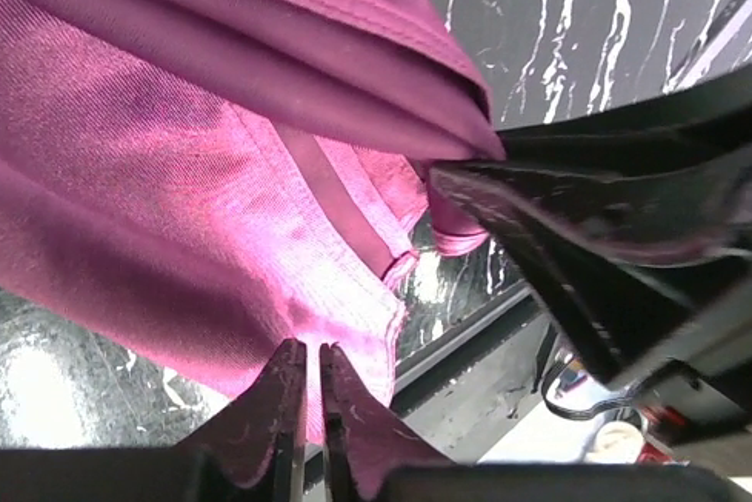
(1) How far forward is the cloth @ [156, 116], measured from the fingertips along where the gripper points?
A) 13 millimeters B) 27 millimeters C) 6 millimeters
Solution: B)
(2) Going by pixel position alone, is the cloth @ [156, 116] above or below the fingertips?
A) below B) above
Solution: B)
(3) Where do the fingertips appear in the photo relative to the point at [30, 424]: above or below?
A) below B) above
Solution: B)
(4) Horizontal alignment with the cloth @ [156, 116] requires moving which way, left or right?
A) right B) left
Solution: B)
